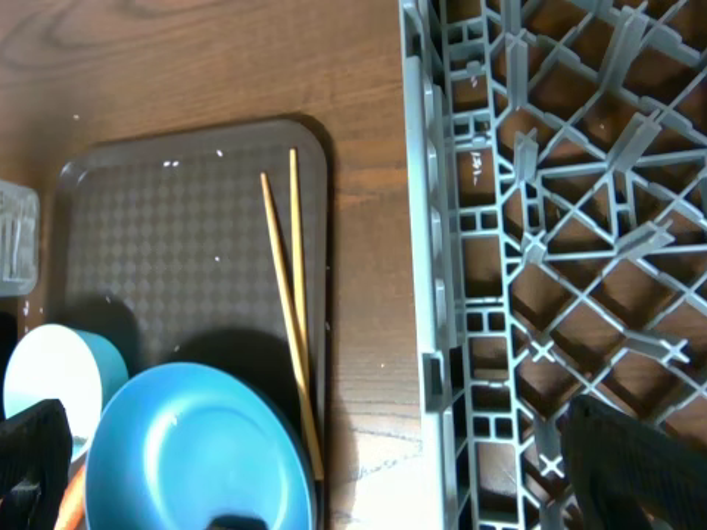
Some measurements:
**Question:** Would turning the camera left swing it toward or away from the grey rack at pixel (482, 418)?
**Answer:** away from

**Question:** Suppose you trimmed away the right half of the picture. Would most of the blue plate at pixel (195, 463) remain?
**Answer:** yes

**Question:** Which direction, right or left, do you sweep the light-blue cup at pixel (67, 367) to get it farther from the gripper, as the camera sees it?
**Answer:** left

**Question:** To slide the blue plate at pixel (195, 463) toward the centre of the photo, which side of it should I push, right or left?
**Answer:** left

